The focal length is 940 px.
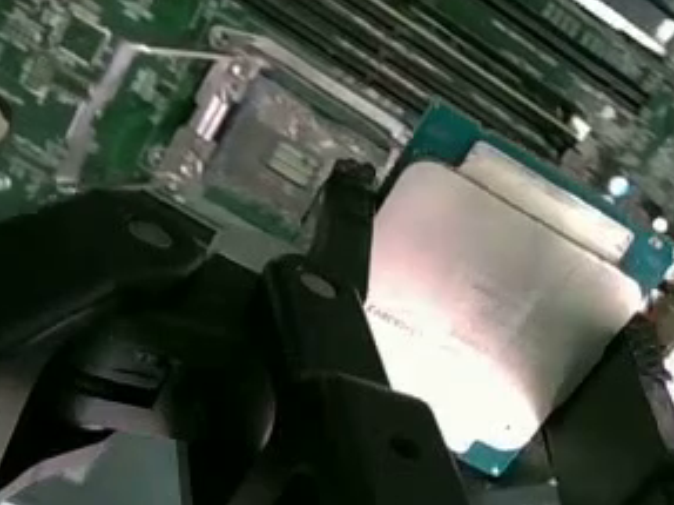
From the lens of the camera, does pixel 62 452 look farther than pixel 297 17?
No

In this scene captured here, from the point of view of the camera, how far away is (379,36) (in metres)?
0.357

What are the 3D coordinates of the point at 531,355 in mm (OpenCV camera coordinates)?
(31, 17, 147)

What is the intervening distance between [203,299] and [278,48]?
0.882ft

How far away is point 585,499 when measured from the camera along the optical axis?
0.135m

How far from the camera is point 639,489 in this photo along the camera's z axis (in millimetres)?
123

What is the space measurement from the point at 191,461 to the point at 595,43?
287 mm

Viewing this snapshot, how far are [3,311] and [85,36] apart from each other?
30.8 cm

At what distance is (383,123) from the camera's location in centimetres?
37.2

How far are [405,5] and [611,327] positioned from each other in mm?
232

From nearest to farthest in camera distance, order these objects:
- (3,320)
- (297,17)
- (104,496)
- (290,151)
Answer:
(3,320) → (104,496) → (297,17) → (290,151)

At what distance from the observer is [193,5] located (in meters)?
0.363

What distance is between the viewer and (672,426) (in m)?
0.127

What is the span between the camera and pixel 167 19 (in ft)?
1.205

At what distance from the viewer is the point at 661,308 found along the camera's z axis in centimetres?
37.6

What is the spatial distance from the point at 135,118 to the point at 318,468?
1.050 feet

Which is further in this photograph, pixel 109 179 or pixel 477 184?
pixel 109 179

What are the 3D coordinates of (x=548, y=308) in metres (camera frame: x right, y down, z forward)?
(0.033, 0.009, 0.143)

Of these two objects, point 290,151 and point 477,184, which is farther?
point 290,151

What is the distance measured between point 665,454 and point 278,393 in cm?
5.8

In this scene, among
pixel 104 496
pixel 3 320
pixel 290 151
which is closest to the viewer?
pixel 3 320

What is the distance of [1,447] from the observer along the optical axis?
0.092 metres

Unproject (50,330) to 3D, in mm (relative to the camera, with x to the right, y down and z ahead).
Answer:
(-26, 7, 89)
